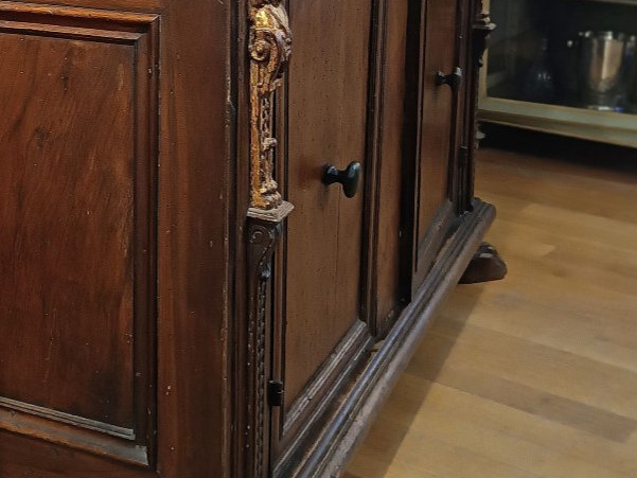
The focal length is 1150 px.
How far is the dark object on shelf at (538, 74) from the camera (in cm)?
368.8
